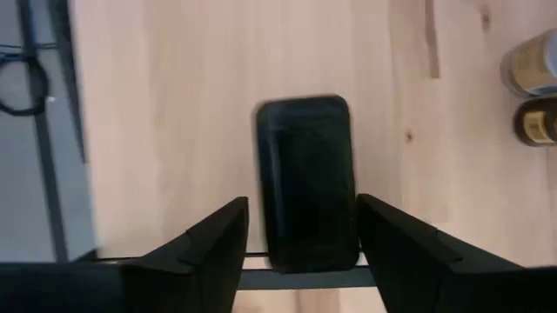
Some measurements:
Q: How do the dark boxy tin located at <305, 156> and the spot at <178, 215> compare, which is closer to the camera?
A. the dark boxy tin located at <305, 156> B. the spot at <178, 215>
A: A.
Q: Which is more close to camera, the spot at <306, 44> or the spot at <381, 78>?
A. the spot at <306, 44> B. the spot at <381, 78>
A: A.
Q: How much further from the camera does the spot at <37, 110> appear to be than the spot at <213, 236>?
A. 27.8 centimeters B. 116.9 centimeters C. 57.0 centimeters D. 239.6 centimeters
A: B.
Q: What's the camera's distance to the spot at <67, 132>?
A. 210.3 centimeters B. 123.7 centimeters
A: B.
